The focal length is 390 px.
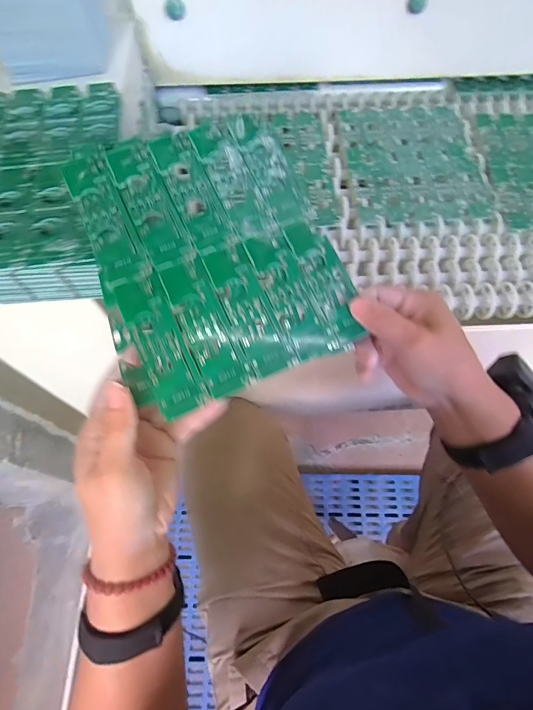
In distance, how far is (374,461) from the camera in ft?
4.185

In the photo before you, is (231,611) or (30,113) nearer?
(30,113)

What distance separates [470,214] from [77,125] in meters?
0.443

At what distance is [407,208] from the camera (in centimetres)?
48.9

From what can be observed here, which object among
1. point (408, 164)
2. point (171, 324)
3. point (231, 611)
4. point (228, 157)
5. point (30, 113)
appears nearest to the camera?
point (171, 324)

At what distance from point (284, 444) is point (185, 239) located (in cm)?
36.7

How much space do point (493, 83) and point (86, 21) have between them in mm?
593

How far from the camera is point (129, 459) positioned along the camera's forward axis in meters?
0.241

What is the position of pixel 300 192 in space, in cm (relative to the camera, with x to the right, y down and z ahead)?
(2.7, -13.2, 31.9)

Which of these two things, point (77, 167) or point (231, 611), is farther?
point (231, 611)

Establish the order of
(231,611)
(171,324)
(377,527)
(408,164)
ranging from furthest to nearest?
(377,527) > (408,164) > (231,611) > (171,324)

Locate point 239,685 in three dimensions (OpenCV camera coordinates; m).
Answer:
(-0.028, 0.347, 0.413)

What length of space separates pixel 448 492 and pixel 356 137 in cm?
49.9

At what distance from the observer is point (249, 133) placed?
0.327 m

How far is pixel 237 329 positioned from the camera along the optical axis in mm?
285

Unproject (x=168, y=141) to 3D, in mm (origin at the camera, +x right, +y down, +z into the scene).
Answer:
(-78, -170, 314)

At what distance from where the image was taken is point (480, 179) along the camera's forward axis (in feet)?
1.689

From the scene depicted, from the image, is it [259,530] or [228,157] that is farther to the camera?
[259,530]

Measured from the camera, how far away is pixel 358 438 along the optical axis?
1329 mm

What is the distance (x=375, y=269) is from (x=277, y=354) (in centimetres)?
23.3

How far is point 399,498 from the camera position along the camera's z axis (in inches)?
47.11

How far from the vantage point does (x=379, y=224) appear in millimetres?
485

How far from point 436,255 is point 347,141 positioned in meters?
0.219
